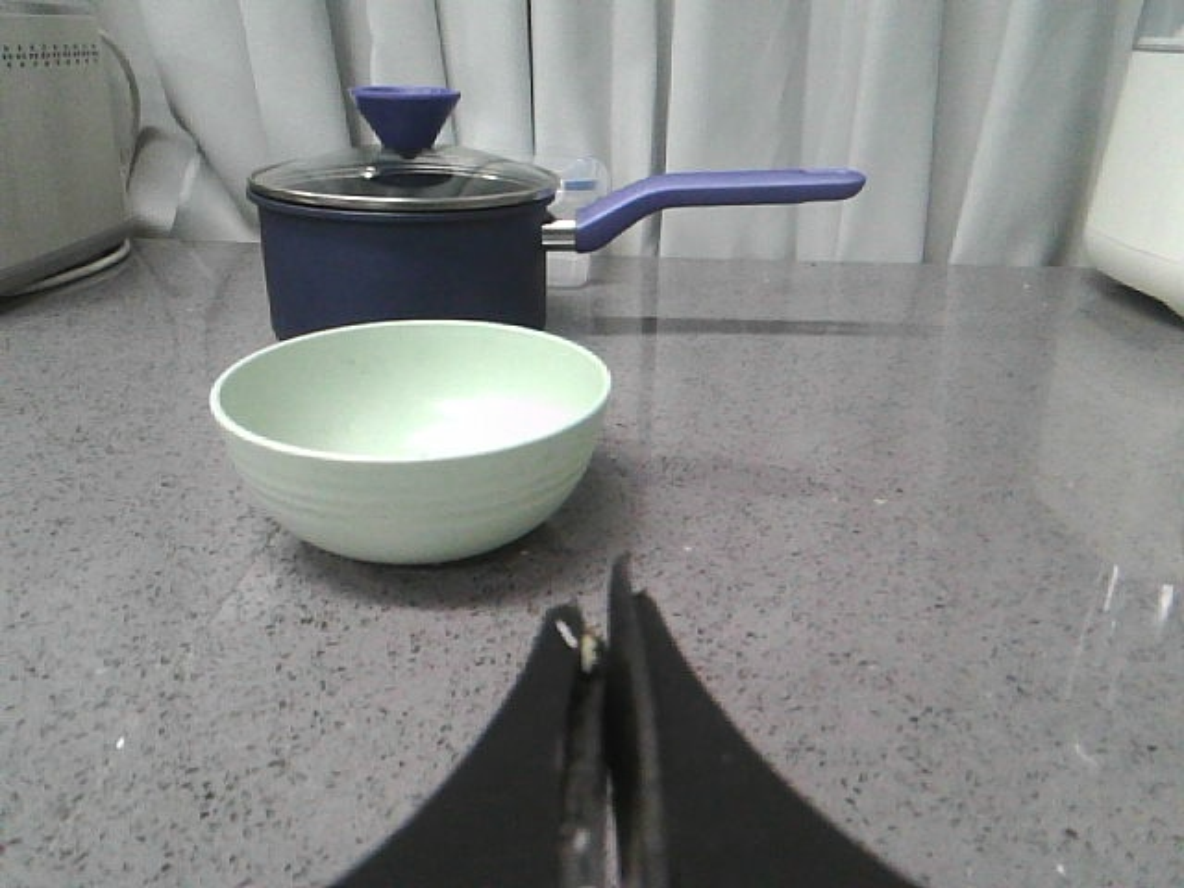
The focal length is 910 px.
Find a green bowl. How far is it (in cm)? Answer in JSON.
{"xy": [400, 443], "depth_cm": 37.4}
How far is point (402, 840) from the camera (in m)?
0.067
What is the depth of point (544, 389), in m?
0.363
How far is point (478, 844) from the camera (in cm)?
6.6
